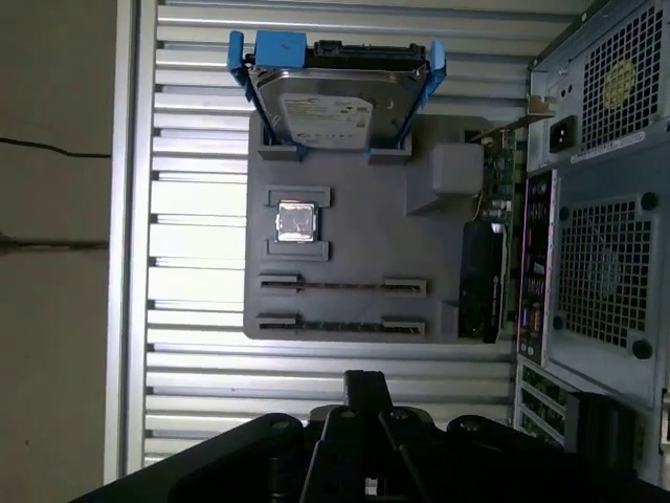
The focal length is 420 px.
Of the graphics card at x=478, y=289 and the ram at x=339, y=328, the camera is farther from the ram.
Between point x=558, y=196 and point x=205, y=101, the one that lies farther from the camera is point x=205, y=101.
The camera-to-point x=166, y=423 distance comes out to 37.8 cm.
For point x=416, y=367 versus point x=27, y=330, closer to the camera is point x=416, y=367.
